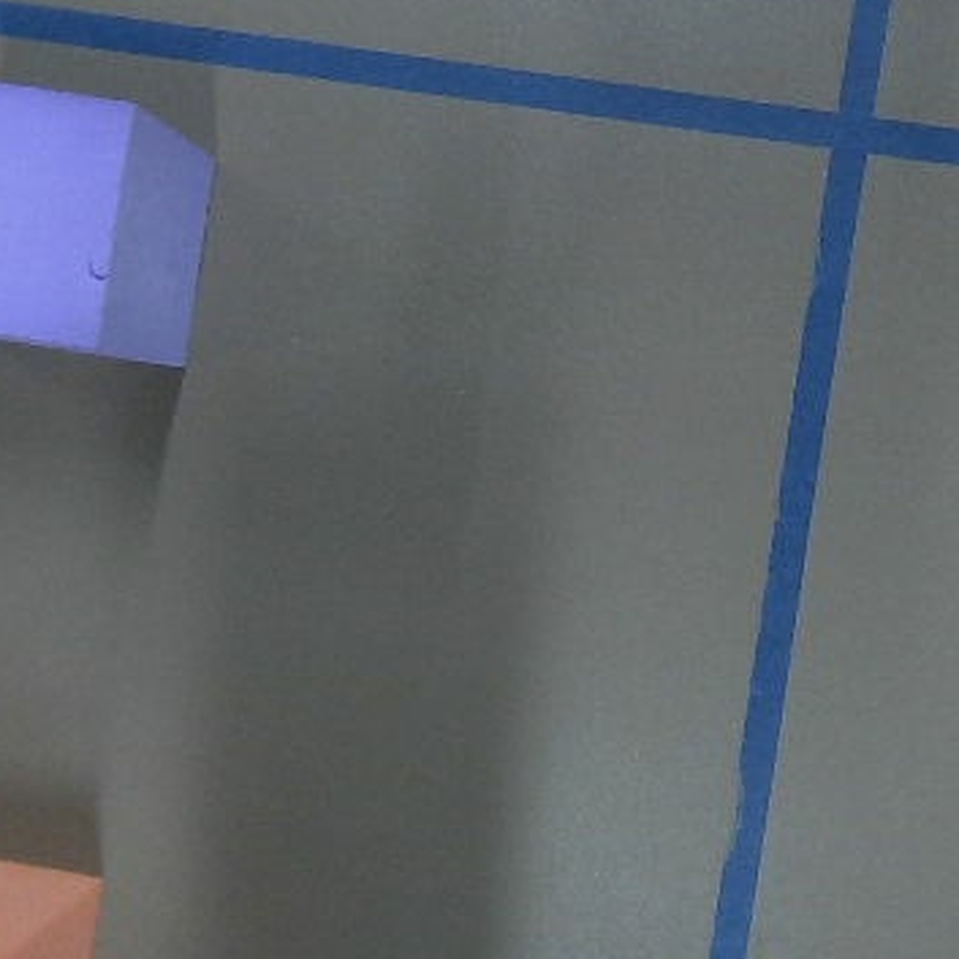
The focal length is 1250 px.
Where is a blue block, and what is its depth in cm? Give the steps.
Location: (33, 213)
Edges: (18, 339), (57, 92)
Size in pixels = √((57 - 18)² + (339 - 92)²) = 250 px
Real size ≈ 6.0 cm
Distance from the camera = focal length · real size / size in pixels = 1250 · 6.0 / 250 = 30.0 cm
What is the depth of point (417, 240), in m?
0.36
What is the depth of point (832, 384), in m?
0.35
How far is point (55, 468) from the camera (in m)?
0.36
